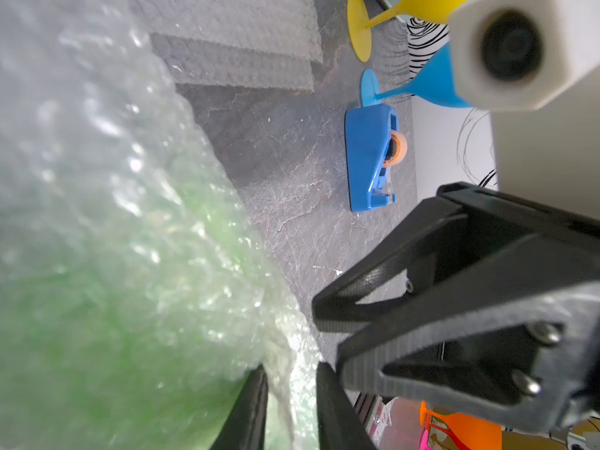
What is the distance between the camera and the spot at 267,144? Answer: 199 millimetres
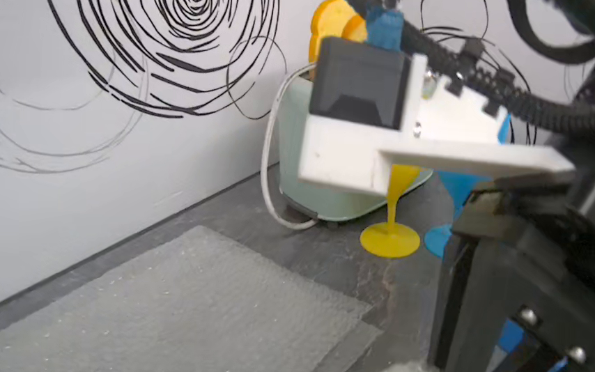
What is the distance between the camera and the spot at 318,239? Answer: 569 millimetres
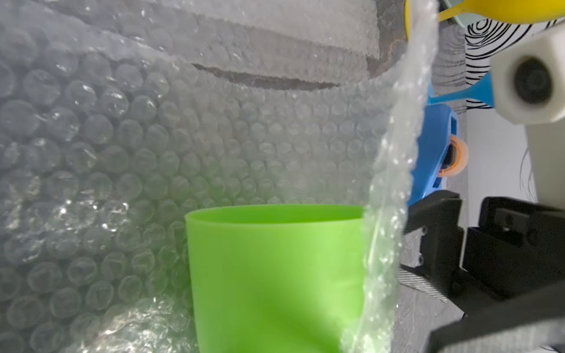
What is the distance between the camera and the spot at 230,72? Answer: 150 millimetres
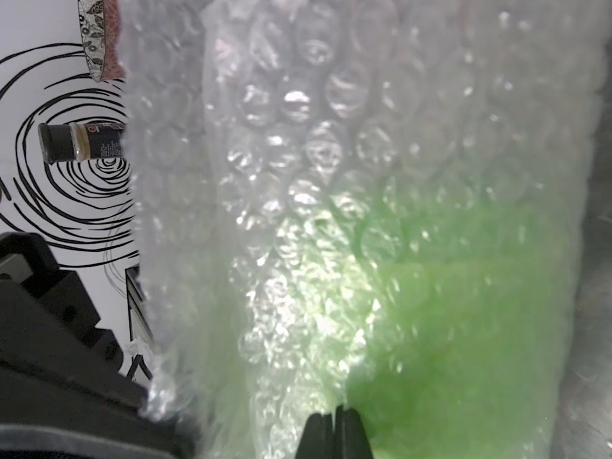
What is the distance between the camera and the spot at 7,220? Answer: 544 millimetres
